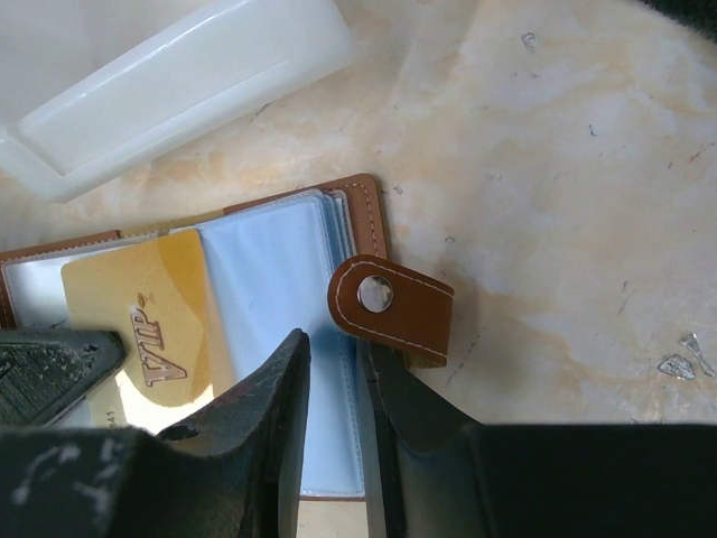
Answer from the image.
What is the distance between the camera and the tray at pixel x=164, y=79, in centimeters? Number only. 13.3
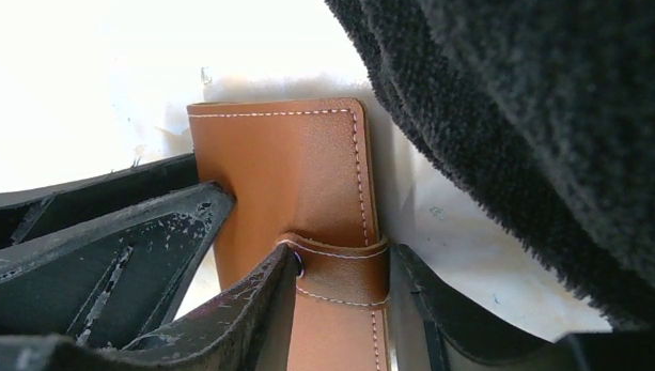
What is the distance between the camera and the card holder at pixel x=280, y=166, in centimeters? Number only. 15.7
